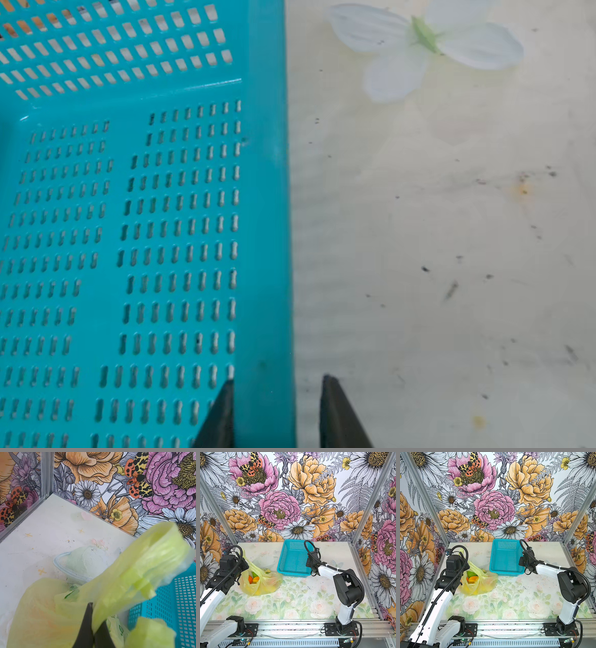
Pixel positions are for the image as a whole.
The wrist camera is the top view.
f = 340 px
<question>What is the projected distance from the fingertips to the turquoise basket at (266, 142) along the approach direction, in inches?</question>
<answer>1.0 inches</answer>
